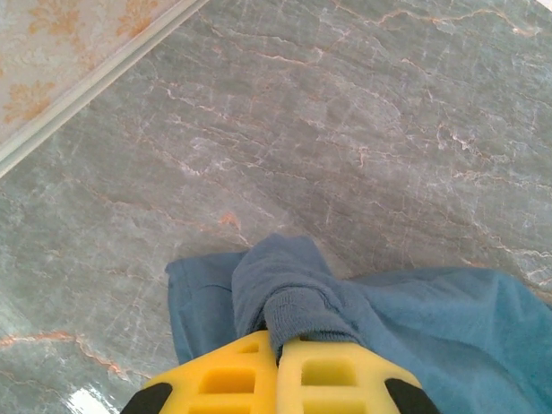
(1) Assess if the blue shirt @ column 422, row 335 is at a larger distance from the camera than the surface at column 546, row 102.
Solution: No.
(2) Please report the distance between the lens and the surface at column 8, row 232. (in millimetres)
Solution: The surface at column 8, row 232 sits 290mm from the camera.
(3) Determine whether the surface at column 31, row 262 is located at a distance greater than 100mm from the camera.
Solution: Yes.
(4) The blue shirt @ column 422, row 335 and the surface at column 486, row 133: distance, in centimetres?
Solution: The vector from the blue shirt @ column 422, row 335 to the surface at column 486, row 133 has a length of 22.0cm.
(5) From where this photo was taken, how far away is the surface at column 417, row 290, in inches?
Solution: The distance between the lens and the surface at column 417, row 290 is 11.0in.
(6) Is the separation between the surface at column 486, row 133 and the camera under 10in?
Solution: No.
